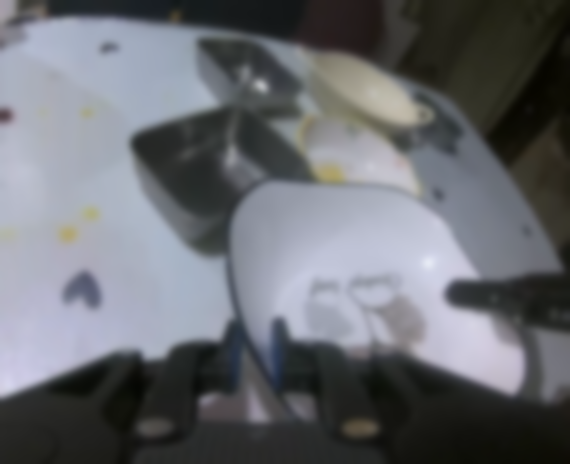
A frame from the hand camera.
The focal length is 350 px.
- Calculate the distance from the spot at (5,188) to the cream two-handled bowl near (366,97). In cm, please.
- 50.0 cm
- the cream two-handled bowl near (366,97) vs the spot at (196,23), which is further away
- The spot at (196,23)
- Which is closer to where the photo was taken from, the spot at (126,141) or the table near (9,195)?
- The table near (9,195)
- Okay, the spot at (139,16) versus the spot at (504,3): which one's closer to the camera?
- The spot at (139,16)
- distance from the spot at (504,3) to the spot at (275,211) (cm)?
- 300.1 cm
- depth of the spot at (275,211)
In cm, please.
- 19.4 cm
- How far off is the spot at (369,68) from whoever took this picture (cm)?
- 50.1 cm
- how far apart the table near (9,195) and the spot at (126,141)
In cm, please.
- 12.5 cm
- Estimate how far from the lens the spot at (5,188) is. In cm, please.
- 21.9 cm
